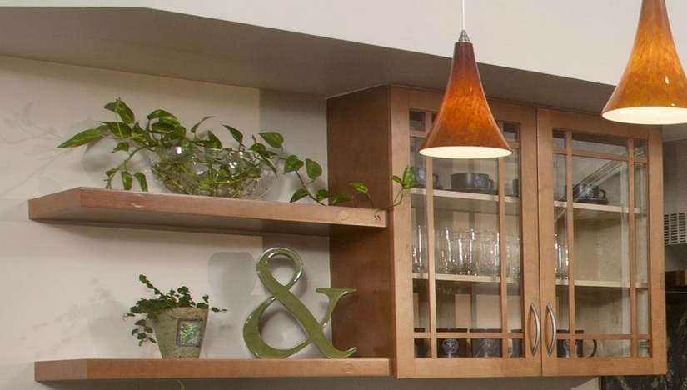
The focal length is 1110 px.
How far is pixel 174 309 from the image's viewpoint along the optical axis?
9.02 ft

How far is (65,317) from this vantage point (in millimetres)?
2799

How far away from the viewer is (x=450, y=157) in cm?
222

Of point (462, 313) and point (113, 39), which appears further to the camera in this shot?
point (462, 313)

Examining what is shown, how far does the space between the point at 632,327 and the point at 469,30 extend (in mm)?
1207

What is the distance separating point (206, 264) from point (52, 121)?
567 mm

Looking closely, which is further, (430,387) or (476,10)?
(430,387)

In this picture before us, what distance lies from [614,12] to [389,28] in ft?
2.80

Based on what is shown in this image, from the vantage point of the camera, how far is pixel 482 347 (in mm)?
3191

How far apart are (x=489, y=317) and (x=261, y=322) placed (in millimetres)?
665

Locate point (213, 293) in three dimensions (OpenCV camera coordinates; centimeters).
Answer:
(-36, 27, 304)

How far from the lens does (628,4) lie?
3303 millimetres

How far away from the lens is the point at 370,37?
2738mm

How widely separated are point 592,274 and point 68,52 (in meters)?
1.75

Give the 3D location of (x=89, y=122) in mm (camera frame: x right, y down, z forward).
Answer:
(-664, -188, 2893)

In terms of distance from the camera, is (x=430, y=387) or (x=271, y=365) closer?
(x=271, y=365)

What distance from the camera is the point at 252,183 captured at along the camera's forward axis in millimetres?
2879

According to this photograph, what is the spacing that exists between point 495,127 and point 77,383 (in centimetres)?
136

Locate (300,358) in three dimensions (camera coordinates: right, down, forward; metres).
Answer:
(-0.12, 0.45, 3.02)

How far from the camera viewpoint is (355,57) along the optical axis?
9.32 ft

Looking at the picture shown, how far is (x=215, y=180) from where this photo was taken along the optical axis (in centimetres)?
280
